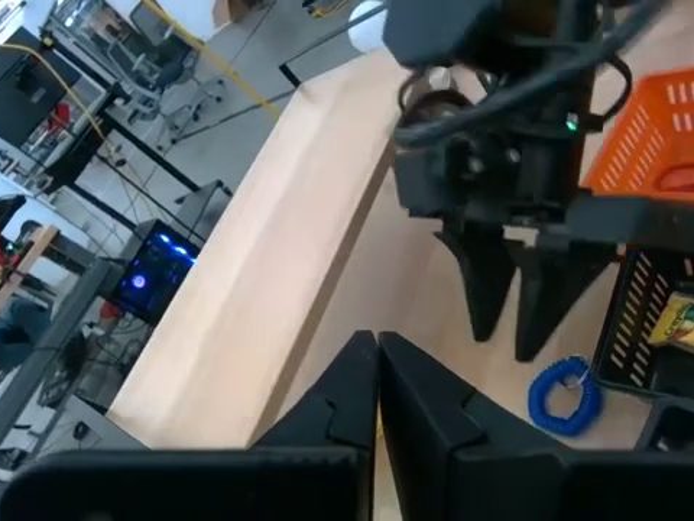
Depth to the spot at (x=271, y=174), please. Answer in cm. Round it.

45

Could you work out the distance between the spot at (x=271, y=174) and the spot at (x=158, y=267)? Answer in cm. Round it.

220

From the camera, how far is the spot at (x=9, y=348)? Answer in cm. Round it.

253

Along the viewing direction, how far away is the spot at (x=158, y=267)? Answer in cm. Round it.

244

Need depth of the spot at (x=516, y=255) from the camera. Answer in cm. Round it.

26

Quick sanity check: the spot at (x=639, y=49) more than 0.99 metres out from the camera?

No.

